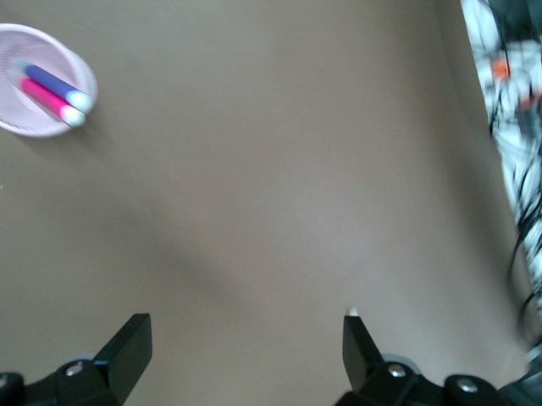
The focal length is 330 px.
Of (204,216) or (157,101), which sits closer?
(157,101)

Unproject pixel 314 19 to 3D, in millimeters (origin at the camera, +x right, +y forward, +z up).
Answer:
(57, 449, 256)

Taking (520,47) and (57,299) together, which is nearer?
(57,299)

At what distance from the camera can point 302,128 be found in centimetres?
49.5

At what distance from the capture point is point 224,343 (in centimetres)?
57.0

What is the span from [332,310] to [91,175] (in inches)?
18.86

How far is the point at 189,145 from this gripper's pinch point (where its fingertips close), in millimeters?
329

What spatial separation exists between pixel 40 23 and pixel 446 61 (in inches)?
22.85

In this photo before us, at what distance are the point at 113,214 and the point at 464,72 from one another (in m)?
0.615

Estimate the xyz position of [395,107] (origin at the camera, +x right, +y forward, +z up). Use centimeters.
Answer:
(20.2, 54.1, 16.0)

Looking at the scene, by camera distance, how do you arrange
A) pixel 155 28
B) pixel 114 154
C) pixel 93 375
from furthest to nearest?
pixel 114 154 → pixel 155 28 → pixel 93 375

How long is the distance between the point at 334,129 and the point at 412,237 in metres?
0.291

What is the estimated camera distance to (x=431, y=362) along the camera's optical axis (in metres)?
0.817

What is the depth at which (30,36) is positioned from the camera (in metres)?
0.309

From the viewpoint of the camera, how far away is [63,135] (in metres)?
0.389

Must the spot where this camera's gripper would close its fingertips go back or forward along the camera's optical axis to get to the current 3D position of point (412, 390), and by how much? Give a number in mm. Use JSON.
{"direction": "back", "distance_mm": 67}

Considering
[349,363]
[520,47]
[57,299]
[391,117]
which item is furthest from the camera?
[520,47]

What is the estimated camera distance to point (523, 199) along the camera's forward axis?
742mm

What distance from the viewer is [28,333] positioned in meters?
0.446

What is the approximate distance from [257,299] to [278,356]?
0.479 feet

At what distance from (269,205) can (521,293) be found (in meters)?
0.787

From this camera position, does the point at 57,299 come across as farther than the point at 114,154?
Yes

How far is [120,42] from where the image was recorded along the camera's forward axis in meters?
0.379

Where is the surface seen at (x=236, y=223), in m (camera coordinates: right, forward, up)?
(-0.056, 0.506, -0.030)

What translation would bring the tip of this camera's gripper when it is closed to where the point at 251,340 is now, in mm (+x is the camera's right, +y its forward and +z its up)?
(-29, 425, -186)

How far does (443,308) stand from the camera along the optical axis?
0.762 metres

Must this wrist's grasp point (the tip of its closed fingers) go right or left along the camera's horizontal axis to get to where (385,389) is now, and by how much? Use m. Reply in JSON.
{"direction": "right", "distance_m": 0.044}
